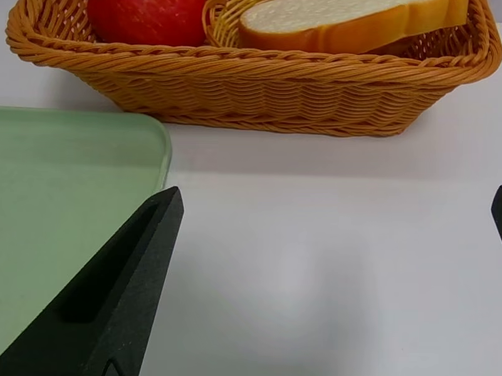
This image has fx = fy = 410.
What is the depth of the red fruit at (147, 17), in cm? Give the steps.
Actual size ≈ 7.3 cm
Edge pixels: (89, 17), (201, 17)
Size in the image = 201 - 89 = 112 px
Distance = focal length · actual size / size in the image = 410 · 7.3 / 112 = 26.7 cm
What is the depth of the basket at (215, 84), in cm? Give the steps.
Actual size ≈ 26.8 cm
Edge pixels: (33, 62), (499, 62)
Size in the image = 499 - 33 = 466 px
Distance = focal length · actual size / size in the image = 410 · 26.8 / 466 = 23.6 cm
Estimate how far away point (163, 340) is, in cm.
22.7
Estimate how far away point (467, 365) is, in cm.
22.8
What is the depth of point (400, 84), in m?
0.241
